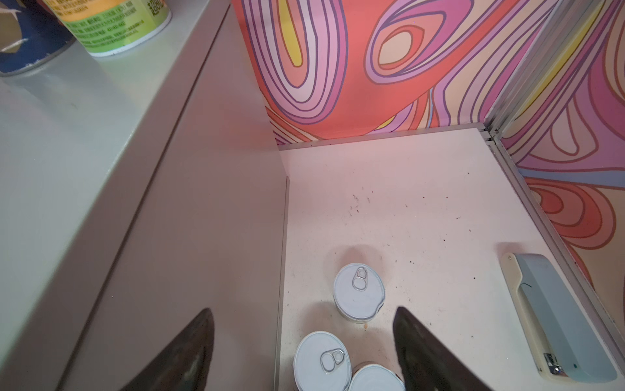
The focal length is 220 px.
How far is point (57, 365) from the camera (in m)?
0.074
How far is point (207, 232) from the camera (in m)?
0.170
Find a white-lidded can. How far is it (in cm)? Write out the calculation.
Location: (322, 365)
Edges: (293, 361), (349, 361)
Size in pixels = 349 − 293 = 56 px
Physical size ≈ 7.4 cm
Depth = focal length × physical size / size in pixels = 220 × 7.4 / 56 = 29.1 cm
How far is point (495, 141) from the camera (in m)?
0.534
